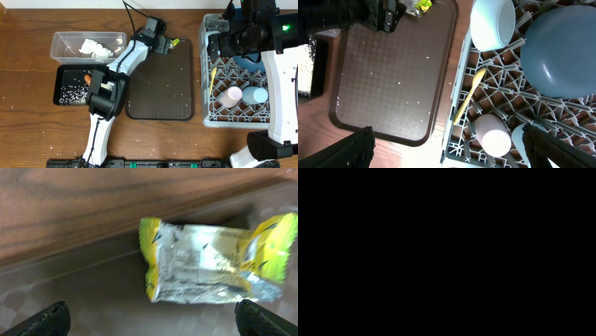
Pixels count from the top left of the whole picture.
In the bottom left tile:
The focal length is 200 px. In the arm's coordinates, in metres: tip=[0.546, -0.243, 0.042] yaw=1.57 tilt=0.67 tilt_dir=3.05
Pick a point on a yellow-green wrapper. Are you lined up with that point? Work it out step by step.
Yellow-green wrapper: pixel (216, 263)
Going straight down, the gripper lands at: (145, 303)
Offset right in the image ~ 0.046 m
Offset up in the image ~ 0.028 m
Image right, in the arm's axes = (cos(yaw), sin(yaw)) = (cos(1.57), sin(1.57)) = (0.001, 1.000)
Image up, in the arm's axes = (-sin(yaw), cos(yaw)) = (-1.000, 0.001)
Move = offset right * image right + offset up * image up = 0.046 * (0.001, 1.000) + 0.028 * (-1.000, 0.001) = (-0.028, 0.046) m
Target = tip + move = (0.546, -0.243) + (-0.028, 0.046) = (0.518, -0.197) m
Distance to move = sqrt((-0.028)**2 + 0.046**2) = 0.054 m
Lined up (within 0.02 m)? 0.054 >= 0.02, so no
